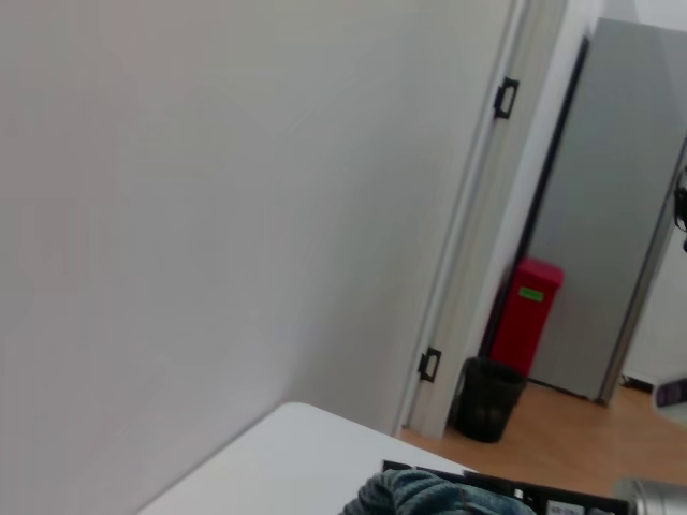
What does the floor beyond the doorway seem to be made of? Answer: It looks like wood or a wood-effect covering.
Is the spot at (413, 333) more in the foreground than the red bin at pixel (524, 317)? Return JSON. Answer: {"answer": true}
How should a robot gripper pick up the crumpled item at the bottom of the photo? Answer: Pinch a raised fold gently and lift slowly, since it is soft and can change shape.
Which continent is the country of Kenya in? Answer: Kenya is in Africa.
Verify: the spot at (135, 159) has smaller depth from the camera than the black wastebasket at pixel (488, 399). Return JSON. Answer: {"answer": true}
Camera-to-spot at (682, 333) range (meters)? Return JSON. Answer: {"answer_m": 3.17}
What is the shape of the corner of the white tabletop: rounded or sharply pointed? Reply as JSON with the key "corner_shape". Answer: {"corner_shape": "rounded"}
